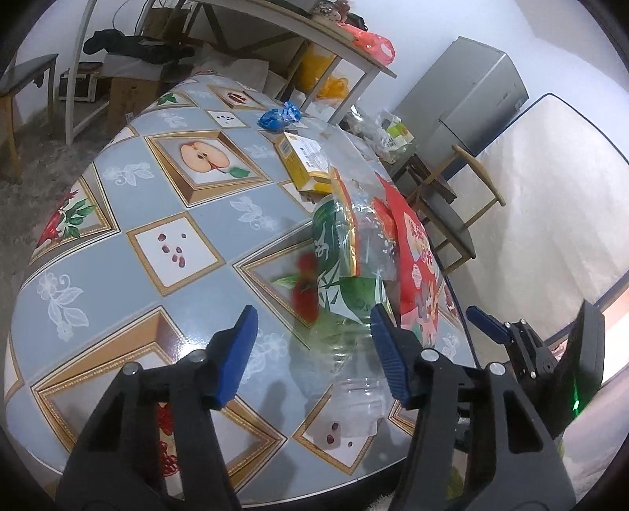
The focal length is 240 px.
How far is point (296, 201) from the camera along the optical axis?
0.314 m

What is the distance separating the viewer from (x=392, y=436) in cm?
17.4

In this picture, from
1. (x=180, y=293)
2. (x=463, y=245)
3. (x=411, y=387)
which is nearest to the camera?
(x=411, y=387)

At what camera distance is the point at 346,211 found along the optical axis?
19.6cm

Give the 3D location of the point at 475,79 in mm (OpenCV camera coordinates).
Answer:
(1177, -1255, 1140)

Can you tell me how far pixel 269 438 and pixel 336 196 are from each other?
0.200 metres

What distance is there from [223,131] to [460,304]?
5.539ft

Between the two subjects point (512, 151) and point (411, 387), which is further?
point (512, 151)

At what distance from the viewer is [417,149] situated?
1628mm

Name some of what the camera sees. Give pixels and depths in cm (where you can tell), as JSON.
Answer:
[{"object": "yellow box", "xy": [304, 163], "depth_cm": 32.8}, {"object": "clear plastic bottle", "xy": [346, 298]}, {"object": "table", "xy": [117, 235], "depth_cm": 14.8}]

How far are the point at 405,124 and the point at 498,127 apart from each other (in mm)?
857

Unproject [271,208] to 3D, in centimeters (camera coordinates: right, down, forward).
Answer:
(-5.2, -4.9, 27.9)

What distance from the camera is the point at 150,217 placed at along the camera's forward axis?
6.99 inches

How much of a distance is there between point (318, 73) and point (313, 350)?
1675 mm

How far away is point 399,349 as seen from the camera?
3.26 inches

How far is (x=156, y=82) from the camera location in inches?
24.10

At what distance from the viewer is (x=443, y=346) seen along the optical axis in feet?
0.974

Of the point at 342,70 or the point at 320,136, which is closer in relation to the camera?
the point at 320,136
